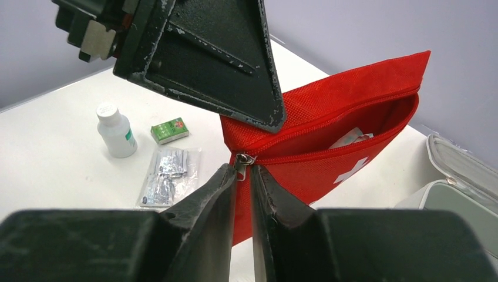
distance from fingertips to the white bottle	298 millimetres
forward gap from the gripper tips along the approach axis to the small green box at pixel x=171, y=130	222 millimetres
